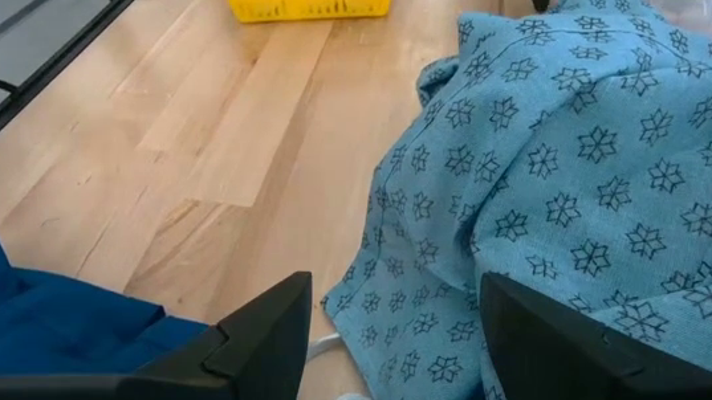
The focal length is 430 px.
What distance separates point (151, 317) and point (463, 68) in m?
0.164

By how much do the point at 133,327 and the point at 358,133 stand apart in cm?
16.2

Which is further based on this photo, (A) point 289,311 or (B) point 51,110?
(B) point 51,110

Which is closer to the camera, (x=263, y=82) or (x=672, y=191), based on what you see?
(x=672, y=191)

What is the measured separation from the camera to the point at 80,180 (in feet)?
0.843

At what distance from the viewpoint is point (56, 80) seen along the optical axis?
328mm

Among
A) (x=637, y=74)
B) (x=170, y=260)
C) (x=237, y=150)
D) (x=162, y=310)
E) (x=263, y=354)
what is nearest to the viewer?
(x=263, y=354)

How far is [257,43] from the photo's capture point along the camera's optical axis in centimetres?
34.5

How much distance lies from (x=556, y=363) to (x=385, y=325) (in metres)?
0.088

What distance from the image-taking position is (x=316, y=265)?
21.0cm

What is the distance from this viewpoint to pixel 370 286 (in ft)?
0.545

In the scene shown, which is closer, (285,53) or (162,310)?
(162,310)

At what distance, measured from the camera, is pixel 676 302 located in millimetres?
88

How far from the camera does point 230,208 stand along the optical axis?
9.32 inches

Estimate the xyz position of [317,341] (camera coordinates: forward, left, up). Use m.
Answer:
(0.180, 0.016, -0.060)

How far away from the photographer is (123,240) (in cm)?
22.7

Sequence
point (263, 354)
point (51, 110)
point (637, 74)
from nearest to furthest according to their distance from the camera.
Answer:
point (263, 354) → point (637, 74) → point (51, 110)

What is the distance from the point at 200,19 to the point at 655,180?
0.371 m

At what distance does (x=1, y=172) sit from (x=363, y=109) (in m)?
0.227

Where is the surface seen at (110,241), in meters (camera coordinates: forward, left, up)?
(0.227, 0.129, -0.022)

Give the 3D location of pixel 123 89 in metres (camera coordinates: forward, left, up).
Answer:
(0.314, 0.167, 0.080)

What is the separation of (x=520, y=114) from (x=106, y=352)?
17.8cm

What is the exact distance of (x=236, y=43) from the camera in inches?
13.65
